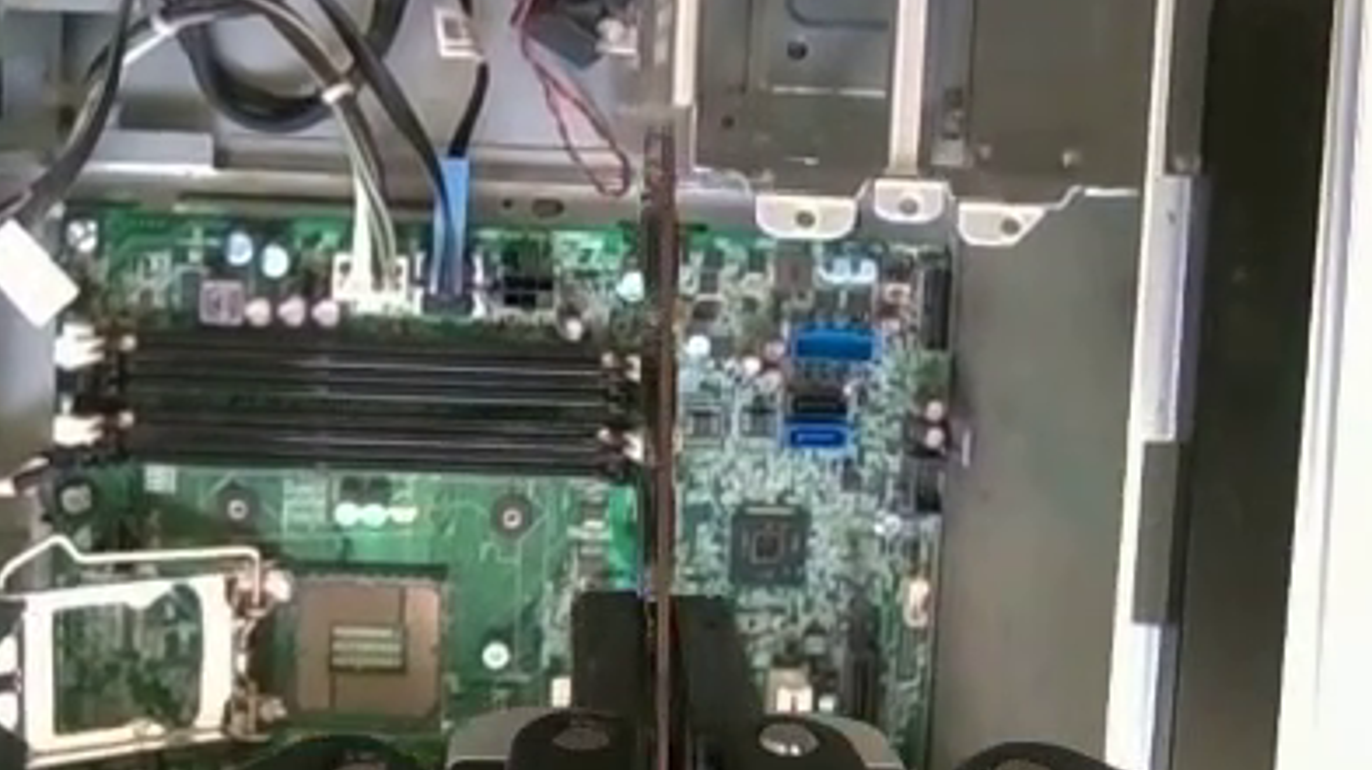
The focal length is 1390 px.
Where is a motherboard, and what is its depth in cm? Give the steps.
Pixel: (432, 456)
Endpoints: (50, 518), (936, 518)
Apparent span = 936 - 50 = 886 px
Physical span ~ 24.3 cm
Depth = focal length * physical span / apparent span = 1390 * 24.3 / 886 = 38.1 cm
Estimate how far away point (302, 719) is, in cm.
38.2
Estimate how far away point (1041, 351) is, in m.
0.326
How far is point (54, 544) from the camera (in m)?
0.355
